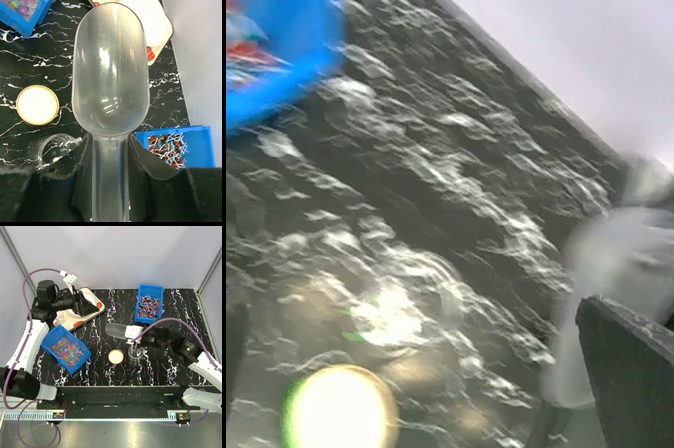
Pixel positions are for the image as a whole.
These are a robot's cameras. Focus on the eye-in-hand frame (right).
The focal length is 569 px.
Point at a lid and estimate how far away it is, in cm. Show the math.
Location: (338, 418)
Opposite edges: (282, 430), (397, 411)
Span in pixels = √((397 − 282)² + (430 − 411)²) = 117 px
True span ≈ 10.2 cm
Depth = focal length × true span / span in pixels = 569 × 10.2 / 117 = 49.6 cm
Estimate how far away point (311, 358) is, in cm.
47.9
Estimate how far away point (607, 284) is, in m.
0.27
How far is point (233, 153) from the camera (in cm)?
52.3
